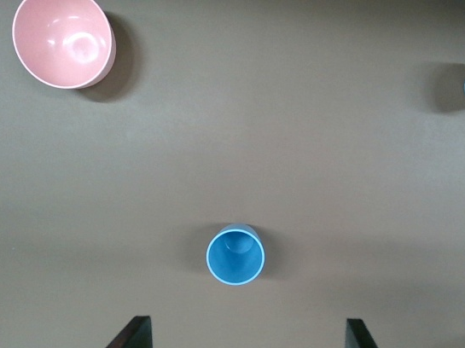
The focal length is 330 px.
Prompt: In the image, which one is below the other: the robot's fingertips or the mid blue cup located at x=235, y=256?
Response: The robot's fingertips.

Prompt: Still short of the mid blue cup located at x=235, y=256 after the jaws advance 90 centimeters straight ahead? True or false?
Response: False.

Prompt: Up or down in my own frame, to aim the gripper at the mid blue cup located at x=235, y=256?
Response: Down.

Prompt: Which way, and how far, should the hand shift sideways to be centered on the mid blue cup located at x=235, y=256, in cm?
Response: Left 4.7 centimeters.

